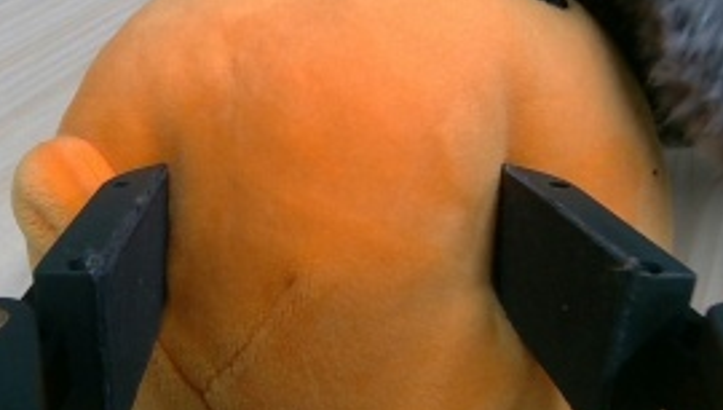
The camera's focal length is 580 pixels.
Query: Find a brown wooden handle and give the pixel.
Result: I don't see a brown wooden handle.
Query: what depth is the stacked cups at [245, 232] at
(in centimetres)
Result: I'd need a view that shows the stacked cups, and this one doesn't.
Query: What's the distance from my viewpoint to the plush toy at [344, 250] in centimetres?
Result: Estimated at 8.2 cm.
